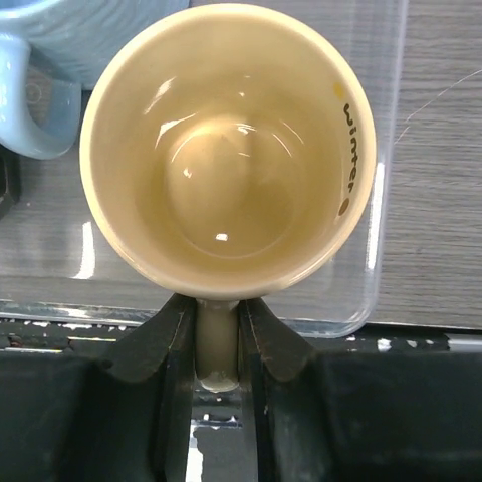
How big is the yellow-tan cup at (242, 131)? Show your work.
Actual size ≈ 7.5 cm
Edges: (137, 271), (317, 33)
Size in pixels = √((317 − 137)² + (271 − 33)²) = 298 px
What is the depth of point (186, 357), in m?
0.089
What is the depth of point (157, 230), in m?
0.128
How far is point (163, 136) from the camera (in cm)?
13.2
